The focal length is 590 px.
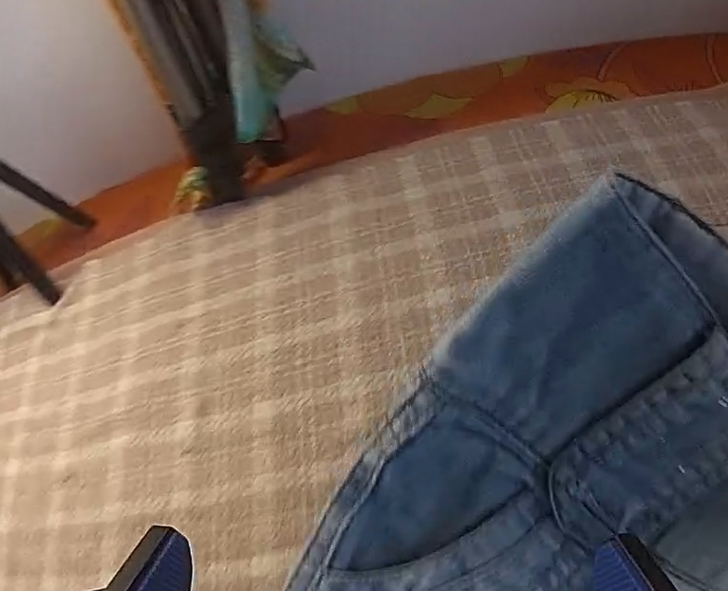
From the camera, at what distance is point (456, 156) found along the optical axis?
0.361 metres

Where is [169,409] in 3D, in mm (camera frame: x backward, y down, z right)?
(-311, 62, -109)

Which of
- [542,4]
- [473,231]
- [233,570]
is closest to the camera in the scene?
[233,570]

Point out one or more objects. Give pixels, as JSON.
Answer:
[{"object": "waistband", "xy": [656, 416]}]

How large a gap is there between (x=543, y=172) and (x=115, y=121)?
33.3 centimetres

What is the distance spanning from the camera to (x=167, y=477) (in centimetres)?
28.5

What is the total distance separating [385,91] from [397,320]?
0.224 meters

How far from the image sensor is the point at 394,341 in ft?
0.955

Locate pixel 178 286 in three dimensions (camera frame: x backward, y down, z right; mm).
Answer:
(-368, -8, -120)

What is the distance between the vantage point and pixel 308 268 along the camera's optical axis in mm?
341

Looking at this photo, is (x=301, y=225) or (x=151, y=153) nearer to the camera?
(x=301, y=225)

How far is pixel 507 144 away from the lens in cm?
35.5

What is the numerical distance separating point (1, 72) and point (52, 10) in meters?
0.069

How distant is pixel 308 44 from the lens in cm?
42.0

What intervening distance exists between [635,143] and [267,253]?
0.239m

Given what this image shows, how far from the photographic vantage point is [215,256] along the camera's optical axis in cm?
37.3

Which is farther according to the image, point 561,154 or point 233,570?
point 561,154

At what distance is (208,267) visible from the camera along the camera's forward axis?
0.370m
